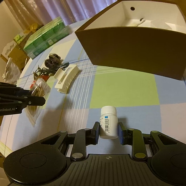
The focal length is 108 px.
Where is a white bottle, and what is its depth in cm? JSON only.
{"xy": [109, 123], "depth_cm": 13.2}
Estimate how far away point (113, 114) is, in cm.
14.0
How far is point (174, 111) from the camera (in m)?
0.181
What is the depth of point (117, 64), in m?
0.259
